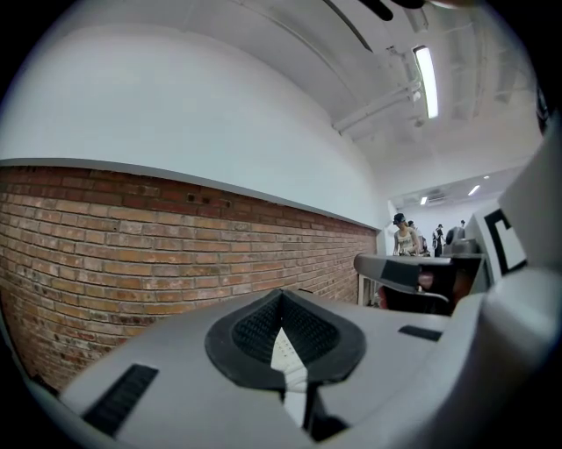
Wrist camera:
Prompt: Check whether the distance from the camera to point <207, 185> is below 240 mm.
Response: Nope.

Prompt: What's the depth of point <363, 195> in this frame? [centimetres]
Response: Roughly 184.8 cm.

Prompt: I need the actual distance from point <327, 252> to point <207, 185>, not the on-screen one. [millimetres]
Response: Roughly 1121 mm.

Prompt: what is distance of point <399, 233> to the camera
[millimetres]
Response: Roughly 1799 mm.

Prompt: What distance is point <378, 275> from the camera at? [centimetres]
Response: Roughly 11.2 cm.

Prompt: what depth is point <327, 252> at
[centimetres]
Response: Roughly 122.3 cm.

